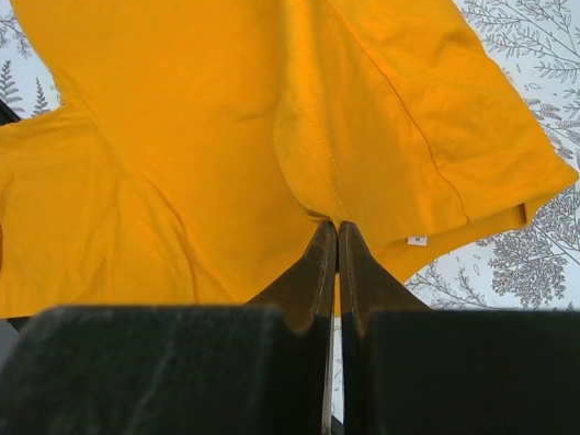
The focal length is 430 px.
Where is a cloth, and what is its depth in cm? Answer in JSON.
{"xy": [257, 83], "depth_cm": 33.1}
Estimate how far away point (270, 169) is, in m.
0.330
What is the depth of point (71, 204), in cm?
34.4
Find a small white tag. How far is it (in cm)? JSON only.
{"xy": [417, 240], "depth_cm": 31.4}
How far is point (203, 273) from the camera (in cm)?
33.6
